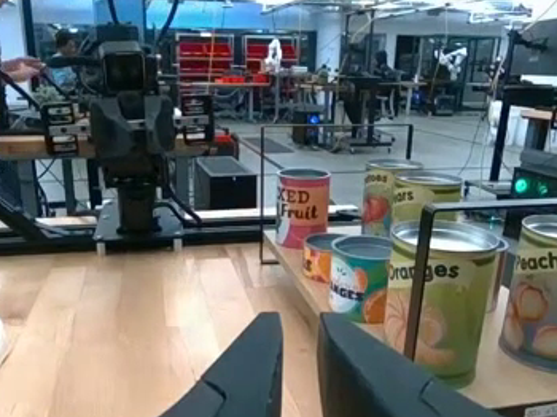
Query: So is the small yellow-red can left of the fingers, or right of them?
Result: right
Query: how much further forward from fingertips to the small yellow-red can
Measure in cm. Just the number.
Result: 42.9
